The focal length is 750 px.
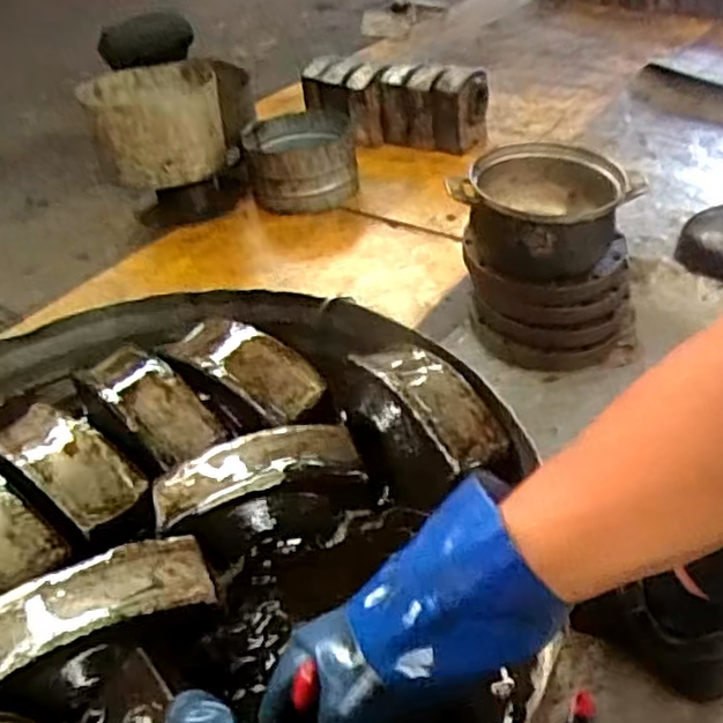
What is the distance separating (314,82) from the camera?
2158 millimetres

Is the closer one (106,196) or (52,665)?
(52,665)

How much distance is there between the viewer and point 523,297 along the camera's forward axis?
116.8cm

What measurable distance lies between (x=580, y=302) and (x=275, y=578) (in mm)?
771

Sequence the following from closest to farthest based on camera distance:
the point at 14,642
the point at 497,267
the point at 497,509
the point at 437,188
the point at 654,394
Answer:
the point at 654,394 → the point at 497,509 → the point at 14,642 → the point at 497,267 → the point at 437,188

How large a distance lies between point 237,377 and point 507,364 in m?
0.697

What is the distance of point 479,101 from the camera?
2008 mm

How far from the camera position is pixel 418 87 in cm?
206.8

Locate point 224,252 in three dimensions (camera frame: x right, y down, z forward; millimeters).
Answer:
(-323, -261, 1820)

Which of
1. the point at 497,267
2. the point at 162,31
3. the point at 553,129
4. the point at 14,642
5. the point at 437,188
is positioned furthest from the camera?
the point at 162,31

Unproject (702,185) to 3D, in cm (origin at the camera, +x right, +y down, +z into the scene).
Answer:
(83.1, -42.9, 177.1)

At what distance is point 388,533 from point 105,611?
8.36 inches

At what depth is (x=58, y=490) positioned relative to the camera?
58.7cm

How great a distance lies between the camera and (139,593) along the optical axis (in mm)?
502

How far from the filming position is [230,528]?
569 millimetres

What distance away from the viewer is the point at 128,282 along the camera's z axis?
1.725 metres

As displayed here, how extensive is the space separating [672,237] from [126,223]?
1.338 metres

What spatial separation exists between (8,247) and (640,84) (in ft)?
6.064

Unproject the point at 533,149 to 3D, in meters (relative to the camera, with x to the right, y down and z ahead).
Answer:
(0.288, -0.356, 1.241)

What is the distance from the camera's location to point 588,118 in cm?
215.0

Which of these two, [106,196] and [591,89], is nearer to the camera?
[106,196]

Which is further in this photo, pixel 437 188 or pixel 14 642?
pixel 437 188

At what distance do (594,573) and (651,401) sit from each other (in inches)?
3.68
